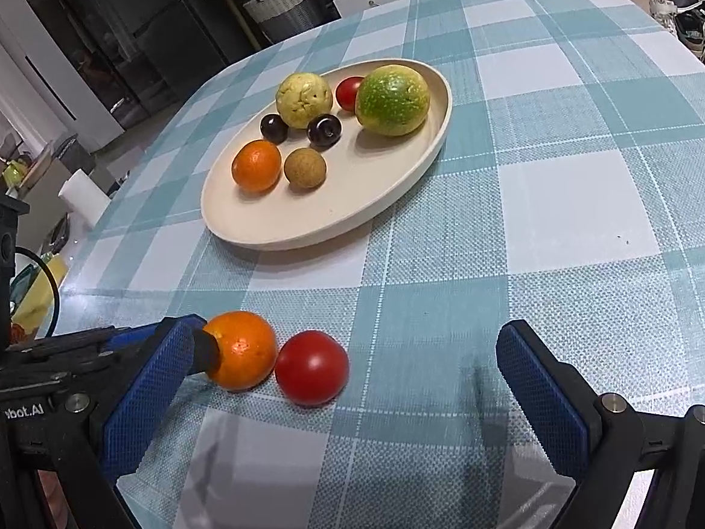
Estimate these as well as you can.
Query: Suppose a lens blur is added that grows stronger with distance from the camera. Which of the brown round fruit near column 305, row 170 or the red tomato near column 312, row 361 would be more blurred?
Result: the brown round fruit
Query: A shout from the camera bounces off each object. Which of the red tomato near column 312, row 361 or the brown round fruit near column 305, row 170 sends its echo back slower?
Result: the brown round fruit
